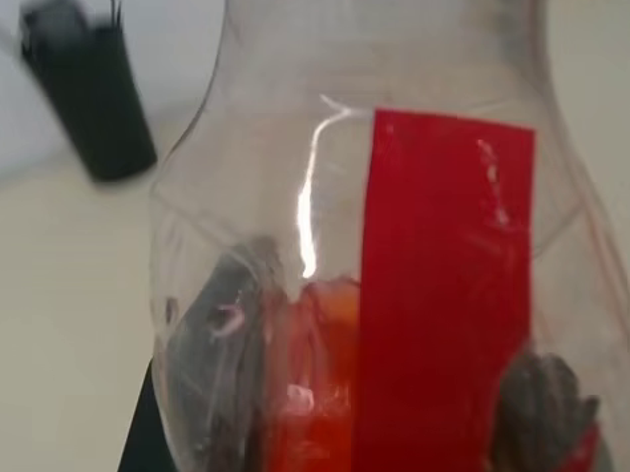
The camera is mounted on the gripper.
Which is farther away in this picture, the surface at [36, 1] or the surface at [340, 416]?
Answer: the surface at [36, 1]
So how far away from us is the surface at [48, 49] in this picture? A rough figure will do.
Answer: about 37 cm
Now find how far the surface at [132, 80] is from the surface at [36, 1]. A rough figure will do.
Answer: about 11 cm
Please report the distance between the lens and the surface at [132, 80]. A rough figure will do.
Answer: about 41 cm
